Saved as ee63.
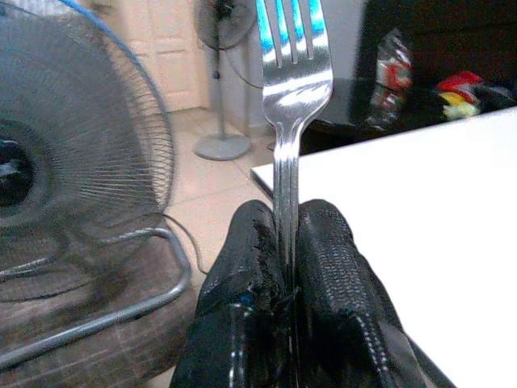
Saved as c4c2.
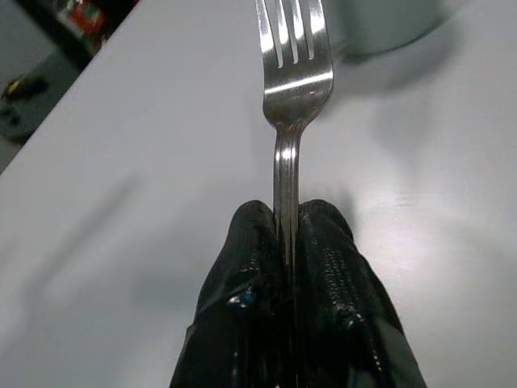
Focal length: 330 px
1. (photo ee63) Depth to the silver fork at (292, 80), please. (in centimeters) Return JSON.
{"result_cm": 11.6}
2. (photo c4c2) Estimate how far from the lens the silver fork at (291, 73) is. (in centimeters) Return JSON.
{"result_cm": 12.4}
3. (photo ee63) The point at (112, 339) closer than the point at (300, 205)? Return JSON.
{"result": false}
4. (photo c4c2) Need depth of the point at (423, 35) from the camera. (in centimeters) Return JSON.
{"result_cm": 18.8}
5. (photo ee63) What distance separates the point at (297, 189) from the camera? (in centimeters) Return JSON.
{"result_cm": 9.4}
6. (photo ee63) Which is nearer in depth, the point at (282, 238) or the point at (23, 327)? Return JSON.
{"result": "point at (282, 238)"}
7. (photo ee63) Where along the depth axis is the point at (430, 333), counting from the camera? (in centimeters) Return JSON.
{"result_cm": 24.5}
